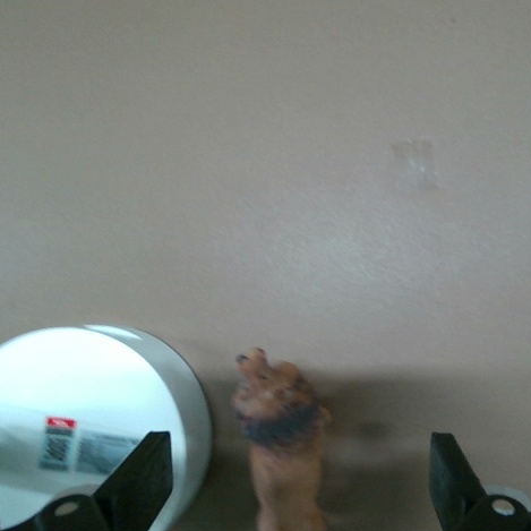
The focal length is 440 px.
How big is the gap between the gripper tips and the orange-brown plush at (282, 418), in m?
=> 0.012
